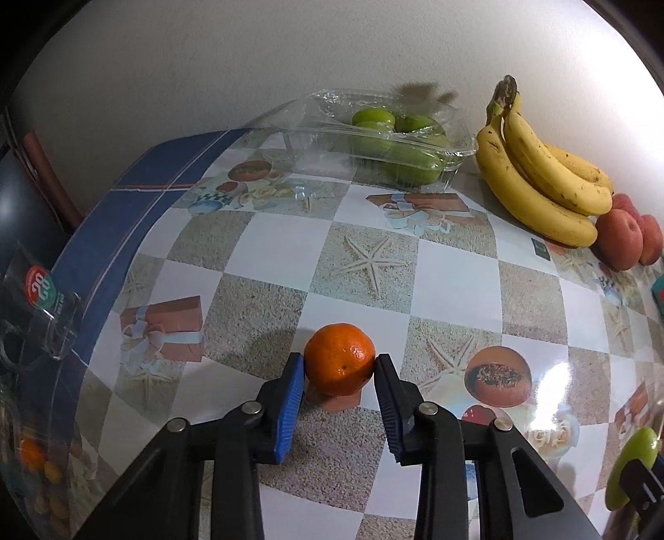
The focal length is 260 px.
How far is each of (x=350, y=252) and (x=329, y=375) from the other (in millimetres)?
93

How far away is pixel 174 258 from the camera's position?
18.4cm

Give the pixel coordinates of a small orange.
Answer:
(340, 374)

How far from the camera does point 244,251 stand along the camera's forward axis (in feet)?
0.598

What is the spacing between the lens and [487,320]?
148 mm

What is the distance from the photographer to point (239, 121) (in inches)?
12.36

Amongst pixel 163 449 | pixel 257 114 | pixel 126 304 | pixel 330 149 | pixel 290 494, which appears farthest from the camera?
pixel 257 114

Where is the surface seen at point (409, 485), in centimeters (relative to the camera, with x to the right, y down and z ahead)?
(4.0, 10.5, 10.5)

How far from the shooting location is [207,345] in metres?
0.151

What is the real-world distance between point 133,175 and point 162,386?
0.386 meters

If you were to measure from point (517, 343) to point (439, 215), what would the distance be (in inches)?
4.74

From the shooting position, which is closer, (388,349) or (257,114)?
(388,349)

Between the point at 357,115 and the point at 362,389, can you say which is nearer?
the point at 362,389

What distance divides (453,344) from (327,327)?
0.263ft

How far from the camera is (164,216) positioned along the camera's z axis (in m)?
0.212

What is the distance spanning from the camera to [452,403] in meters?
0.127

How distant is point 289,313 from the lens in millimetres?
159

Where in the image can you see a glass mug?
(37, 316)

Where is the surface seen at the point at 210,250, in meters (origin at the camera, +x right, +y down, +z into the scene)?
(-0.101, -0.034, 0.185)
